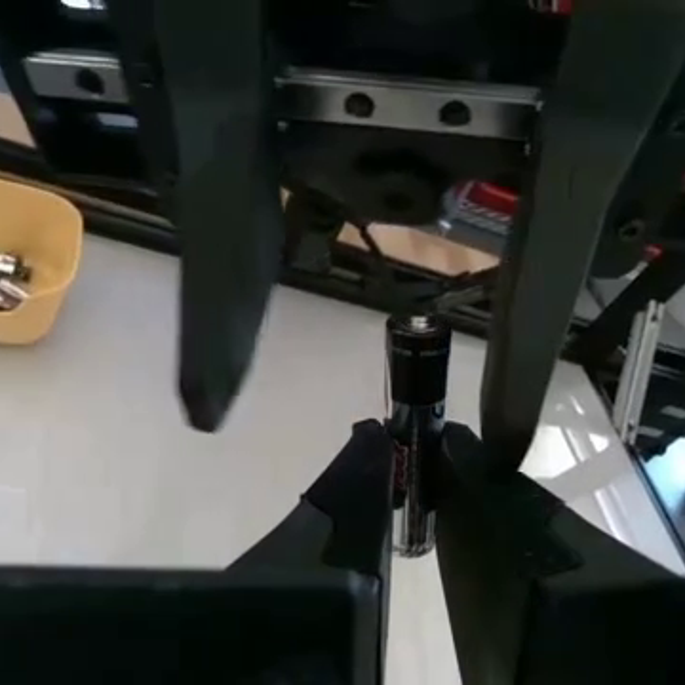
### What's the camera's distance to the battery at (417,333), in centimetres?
The battery at (417,333) sits about 9.4 centimetres away.

